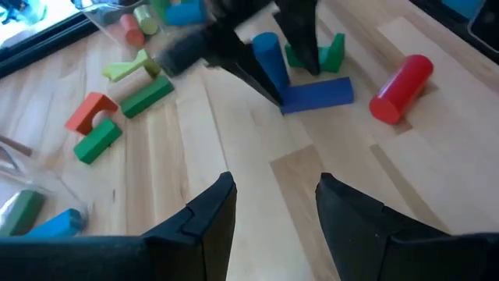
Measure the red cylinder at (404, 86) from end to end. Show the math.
Real size ≈ 6.7 cm
Opposite edges: (378, 118), (428, 58)
Size in the image = √((428 − 378)² + (118 − 58)²) = 78 px
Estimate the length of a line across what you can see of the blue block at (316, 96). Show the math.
Real size ≈ 2.7 cm
Opposite edges: (314, 83), (318, 108)
Size in the image = √((318 − 314)² + (108 − 83)²) = 25 px
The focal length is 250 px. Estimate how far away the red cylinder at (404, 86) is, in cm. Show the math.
Distance from the camera = focal length × real size / size in the image = 250 × 6.7 / 78 = 21.5 cm
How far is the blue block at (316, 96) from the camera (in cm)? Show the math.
Distance from the camera = focal length × real size / size in the image = 250 × 2.7 / 25 = 27.0 cm
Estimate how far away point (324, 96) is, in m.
0.253
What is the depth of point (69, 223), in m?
0.265
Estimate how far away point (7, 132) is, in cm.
42.3
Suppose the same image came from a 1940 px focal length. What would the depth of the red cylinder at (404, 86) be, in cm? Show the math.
Distance from the camera = focal length × real size / size in the image = 1940 × 6.7 / 78 = 166.6 cm
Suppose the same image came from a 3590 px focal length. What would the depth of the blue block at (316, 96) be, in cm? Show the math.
Distance from the camera = focal length × real size / size in the image = 3590 × 2.7 / 25 = 387.7 cm
